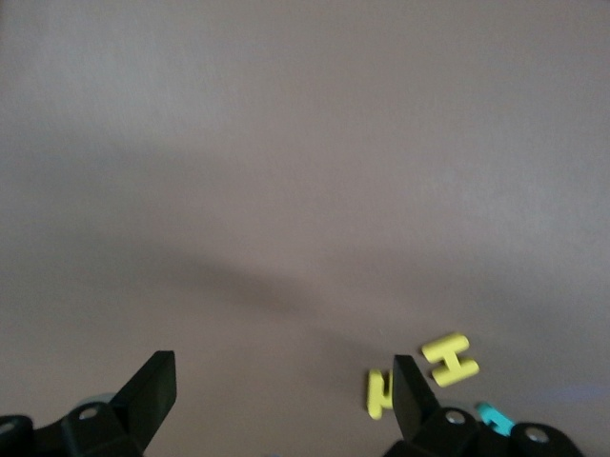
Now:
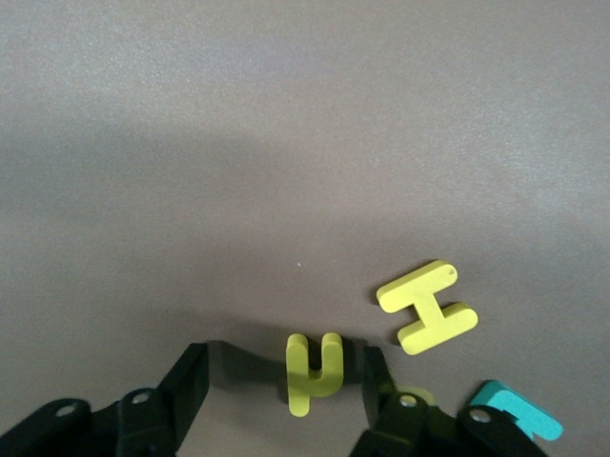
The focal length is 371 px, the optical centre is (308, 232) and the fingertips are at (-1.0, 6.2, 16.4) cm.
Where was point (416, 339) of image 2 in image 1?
[444, 377]
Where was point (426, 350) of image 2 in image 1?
[450, 385]
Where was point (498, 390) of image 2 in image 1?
[487, 408]
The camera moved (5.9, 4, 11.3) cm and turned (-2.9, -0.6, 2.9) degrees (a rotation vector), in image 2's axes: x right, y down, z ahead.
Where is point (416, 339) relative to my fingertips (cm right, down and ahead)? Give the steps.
Match in image 1: (444, 377)
Lens distortion: small
With the camera's turn undone = (444, 377) rotated by (2.9, 0.6, -2.9) degrees = (453, 349)
Shift in x = 453 - 416 = 37 px
Pixels from centre = 453 - 308 = 145 px
Depth = (focal length * move right - pixels from centre * move ahead) / shift = (371 * 5.9 - 145 * 11.3) / 37 = (2188.9 - 1638.5) / 37 = 550.4 / 37 = 14.9 cm
Right of the camera = (x - centre x) * depth / focal length = (416 - 308) * 14.9 / 371 = 4.3 cm
Down from the camera = (y - centre y) * depth / focal length = (339 - 232) * 14.9 / 371 = 4.3 cm
Offset = (right, down, depth) - fingertips = (4.3, 4.3, 14.9) - (-1.0, 6.2, 16.4) = (5.3, -1.9, -1.5) cm
Is that point where the fingertips would close? no
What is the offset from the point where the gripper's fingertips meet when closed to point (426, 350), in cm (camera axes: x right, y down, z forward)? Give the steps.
Match in image 1: (450, 385)
Lens distortion: small
With the camera's turn undone = (450, 385) rotated by (2.9, 0.6, -2.9) degrees = (459, 357)
Shift in x = 459 - 426 = 33 px
Pixels from centre = 459 - 308 = 151 px
Depth = (focal length * move right - pixels from centre * move ahead) / shift = (371 * 5.9 - 151 * 11.3) / 33 = (2188.9 - 1706.3) / 33 = 482.6 / 33 = 14.6 cm
Right of the camera = (x - centre x) * depth / focal length = (426 - 308) * 14.6 / 371 = 4.6 cm
Down from the camera = (y - centre y) * depth / focal length = (350 - 232) * 14.6 / 371 = 4.6 cm
Offset = (right, down, depth) - fingertips = (4.6, 4.6, 14.6) - (-1.0, 6.2, 16.4) = (5.6, -1.6, -1.8) cm
Is that point where the fingertips would close? no
